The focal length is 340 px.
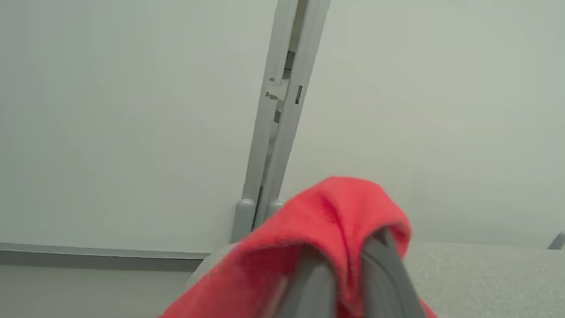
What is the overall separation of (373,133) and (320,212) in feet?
2.091

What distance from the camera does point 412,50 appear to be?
2.047ft

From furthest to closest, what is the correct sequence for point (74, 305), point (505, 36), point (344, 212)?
point (74, 305) → point (505, 36) → point (344, 212)

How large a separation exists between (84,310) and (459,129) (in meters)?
0.863

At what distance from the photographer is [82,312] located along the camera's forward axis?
0.693 m

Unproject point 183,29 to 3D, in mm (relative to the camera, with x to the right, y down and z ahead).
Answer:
(-158, -211, 580)

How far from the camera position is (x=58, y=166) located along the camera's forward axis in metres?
0.666

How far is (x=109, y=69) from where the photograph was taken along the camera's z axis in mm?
598

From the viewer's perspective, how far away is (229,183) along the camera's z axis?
725 mm

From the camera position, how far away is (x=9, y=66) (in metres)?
0.580

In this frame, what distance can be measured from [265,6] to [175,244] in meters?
0.531

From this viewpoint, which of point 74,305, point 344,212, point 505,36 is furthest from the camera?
point 74,305

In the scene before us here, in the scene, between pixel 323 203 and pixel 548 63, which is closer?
pixel 323 203

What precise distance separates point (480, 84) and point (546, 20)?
0.181 meters

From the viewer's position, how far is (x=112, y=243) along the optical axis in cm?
76.1

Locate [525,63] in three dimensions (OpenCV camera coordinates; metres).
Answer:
(0.525, -0.209, 0.653)

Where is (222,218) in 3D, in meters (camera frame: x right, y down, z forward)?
(-0.128, 0.131, 0.762)

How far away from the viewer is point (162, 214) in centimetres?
74.0

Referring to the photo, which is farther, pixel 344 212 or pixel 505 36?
pixel 505 36

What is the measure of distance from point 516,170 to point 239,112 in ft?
2.340

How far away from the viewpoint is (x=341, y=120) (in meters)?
0.682

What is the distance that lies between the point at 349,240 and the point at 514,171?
0.921 meters
